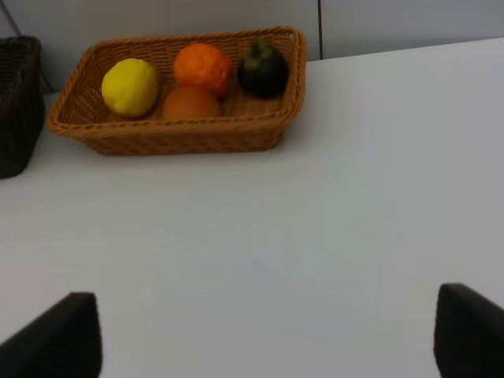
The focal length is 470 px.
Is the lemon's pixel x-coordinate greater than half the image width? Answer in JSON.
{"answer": "no"}
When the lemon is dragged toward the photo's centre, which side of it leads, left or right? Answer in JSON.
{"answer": "right"}
